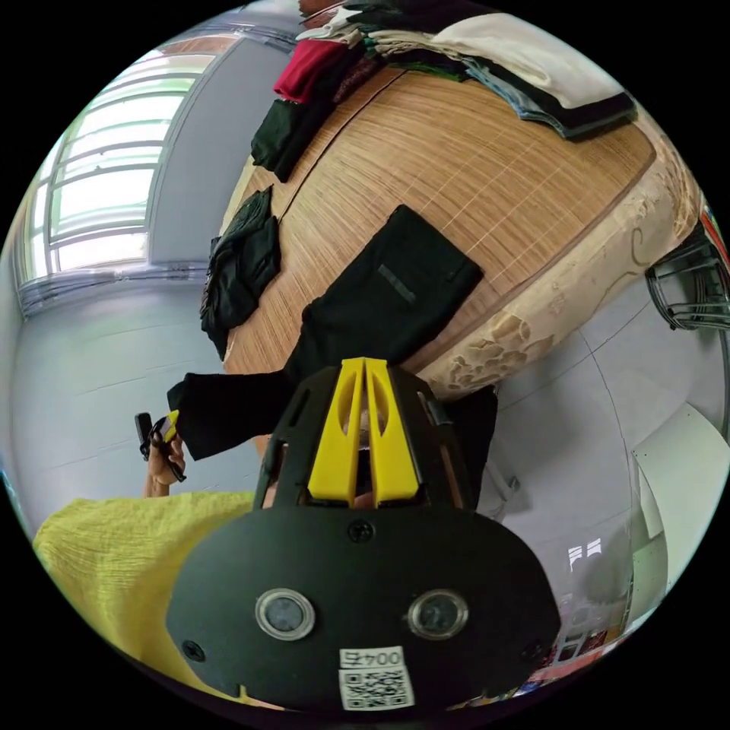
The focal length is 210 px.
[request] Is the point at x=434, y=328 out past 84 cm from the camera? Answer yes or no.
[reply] No.
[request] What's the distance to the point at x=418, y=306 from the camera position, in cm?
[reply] 38.5 cm.
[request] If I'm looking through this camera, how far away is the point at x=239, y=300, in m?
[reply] 0.854 m.
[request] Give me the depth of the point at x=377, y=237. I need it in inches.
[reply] 16.0 in.
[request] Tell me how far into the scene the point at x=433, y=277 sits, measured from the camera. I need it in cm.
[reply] 35.5 cm.
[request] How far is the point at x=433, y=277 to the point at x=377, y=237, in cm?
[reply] 16.2 cm.
